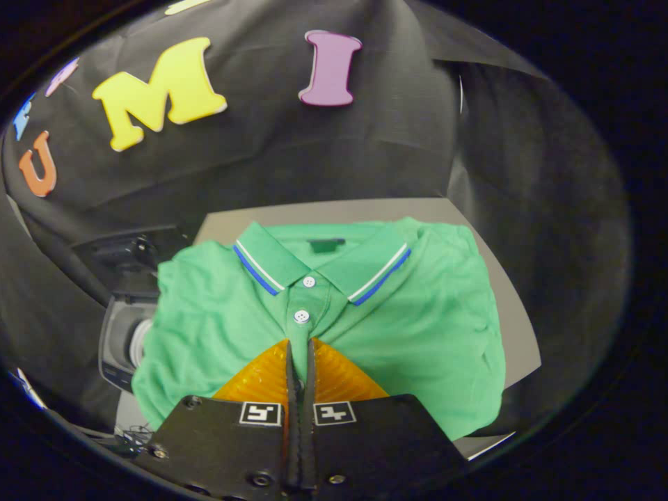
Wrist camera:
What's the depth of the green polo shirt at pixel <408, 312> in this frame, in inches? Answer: ~6.1in
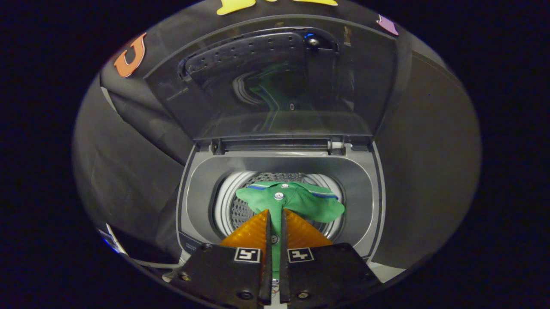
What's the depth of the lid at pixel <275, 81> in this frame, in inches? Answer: ~5.6in
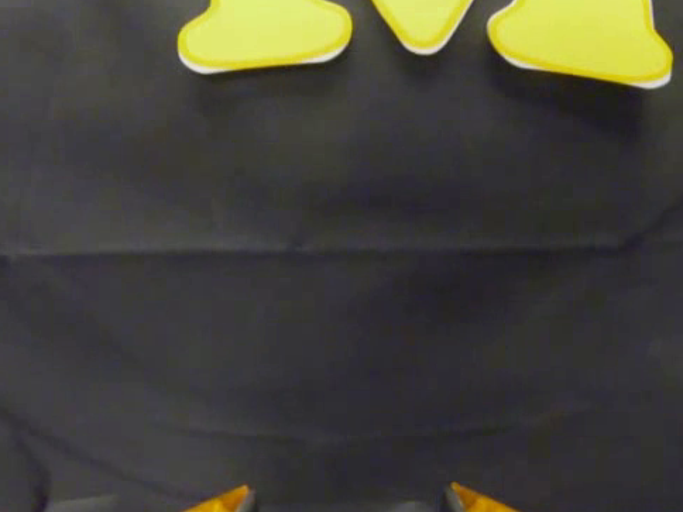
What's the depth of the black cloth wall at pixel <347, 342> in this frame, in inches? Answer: ~17.0in
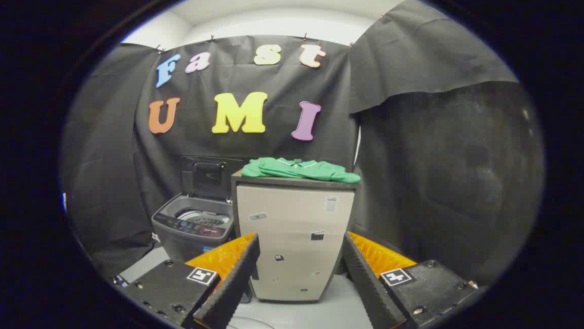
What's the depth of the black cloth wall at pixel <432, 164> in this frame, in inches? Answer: ~17.2in
